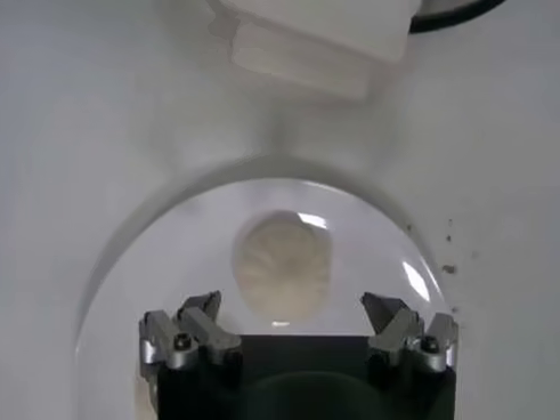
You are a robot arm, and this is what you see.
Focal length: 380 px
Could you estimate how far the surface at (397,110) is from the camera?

about 0.367 m

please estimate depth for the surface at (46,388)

about 0.291 m

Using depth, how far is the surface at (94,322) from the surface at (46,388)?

about 0.069 m

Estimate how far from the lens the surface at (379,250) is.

about 0.339 m

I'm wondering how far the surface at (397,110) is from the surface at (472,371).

about 0.258 m

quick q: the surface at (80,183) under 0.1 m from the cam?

no

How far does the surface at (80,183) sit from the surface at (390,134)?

about 0.281 m

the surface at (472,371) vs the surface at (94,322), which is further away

the surface at (472,371)

